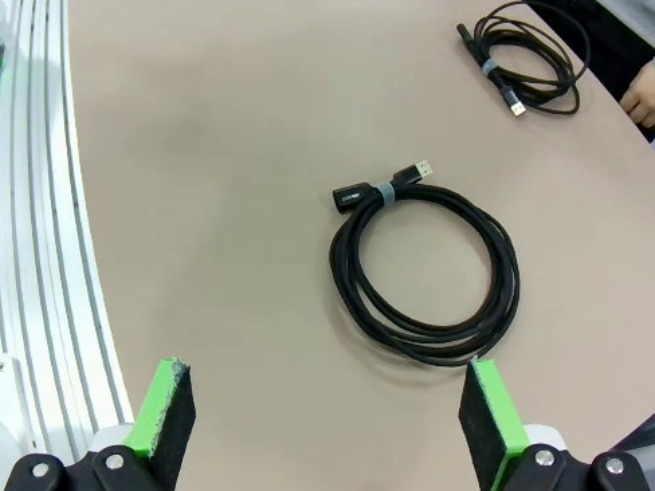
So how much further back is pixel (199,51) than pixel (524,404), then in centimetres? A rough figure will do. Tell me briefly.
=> About 15 centimetres.
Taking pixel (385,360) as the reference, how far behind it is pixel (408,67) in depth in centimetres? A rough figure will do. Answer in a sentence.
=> It's 15 centimetres farther away.
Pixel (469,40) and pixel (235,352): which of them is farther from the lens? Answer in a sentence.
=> Pixel (469,40), it's more distant.
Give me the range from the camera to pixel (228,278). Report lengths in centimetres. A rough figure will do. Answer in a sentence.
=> It's 36 centimetres away.
